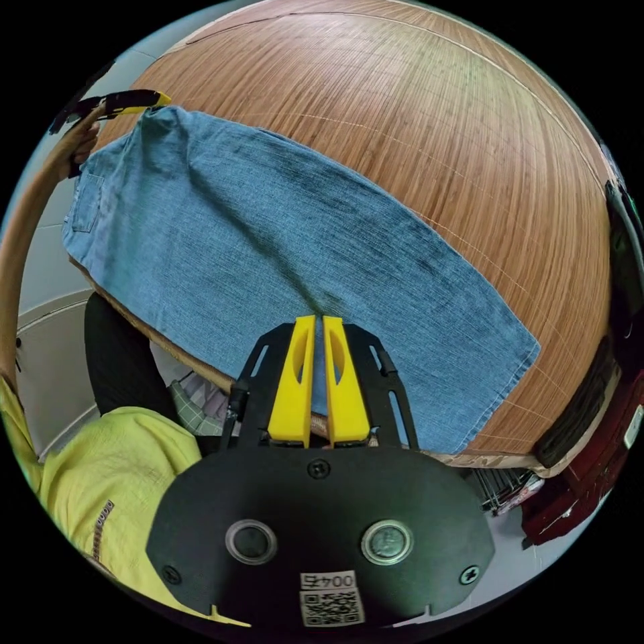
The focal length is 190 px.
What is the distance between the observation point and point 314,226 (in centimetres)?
15.6

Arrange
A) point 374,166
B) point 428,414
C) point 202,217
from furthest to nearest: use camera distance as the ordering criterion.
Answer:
1. point 428,414
2. point 202,217
3. point 374,166

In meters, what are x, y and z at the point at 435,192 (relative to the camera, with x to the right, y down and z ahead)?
(0.111, -0.127, 0.134)

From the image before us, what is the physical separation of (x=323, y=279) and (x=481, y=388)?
0.242 m

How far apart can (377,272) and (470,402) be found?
0.699 ft

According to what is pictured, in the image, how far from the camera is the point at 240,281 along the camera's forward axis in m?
0.181

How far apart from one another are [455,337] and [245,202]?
255 mm

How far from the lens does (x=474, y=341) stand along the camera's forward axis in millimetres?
169

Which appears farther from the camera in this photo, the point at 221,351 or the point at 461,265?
the point at 221,351

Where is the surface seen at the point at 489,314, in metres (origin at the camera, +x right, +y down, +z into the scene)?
(0.183, -0.012, 0.154)

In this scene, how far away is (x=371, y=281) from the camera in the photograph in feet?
0.550

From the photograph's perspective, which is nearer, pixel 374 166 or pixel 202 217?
pixel 374 166

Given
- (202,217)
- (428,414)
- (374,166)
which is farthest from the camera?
(428,414)

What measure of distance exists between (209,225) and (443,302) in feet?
0.839

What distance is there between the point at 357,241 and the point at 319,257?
0.037 metres

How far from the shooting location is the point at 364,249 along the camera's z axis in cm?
15.7

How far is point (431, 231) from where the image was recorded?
141 millimetres

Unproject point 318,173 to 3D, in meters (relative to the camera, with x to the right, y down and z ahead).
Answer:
(-0.001, -0.136, 0.137)

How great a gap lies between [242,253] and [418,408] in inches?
10.52

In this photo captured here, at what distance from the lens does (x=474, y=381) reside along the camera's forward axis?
18.3cm

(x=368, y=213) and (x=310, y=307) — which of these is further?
(x=310, y=307)

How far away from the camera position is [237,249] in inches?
6.71

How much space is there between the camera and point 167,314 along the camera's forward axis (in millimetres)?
202
